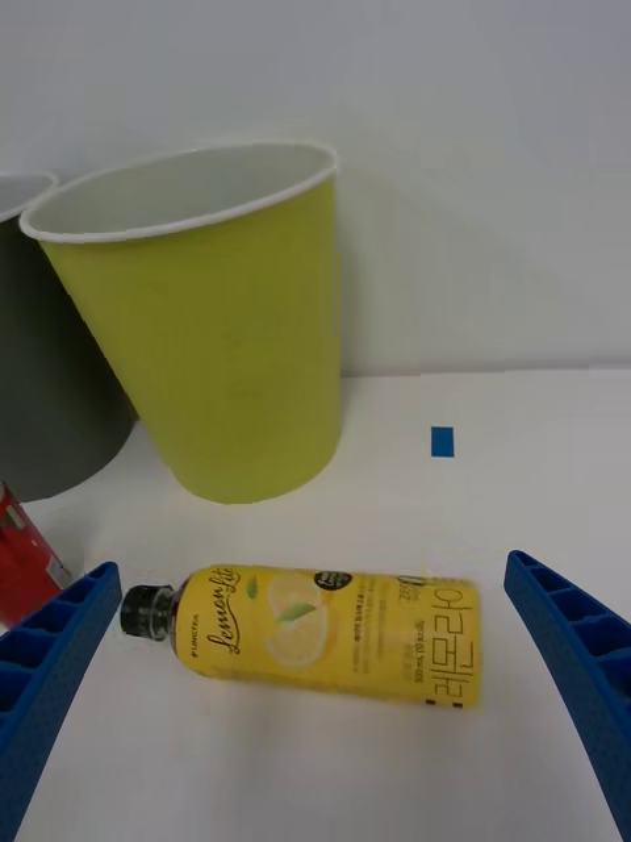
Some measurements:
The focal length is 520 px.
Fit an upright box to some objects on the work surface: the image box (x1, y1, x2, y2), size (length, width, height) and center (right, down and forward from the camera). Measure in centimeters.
- yellow bottle: [121, 566, 481, 708]; [19.9, 5.2, 6.4]; [-1.5, 12.3, 28.8] cm

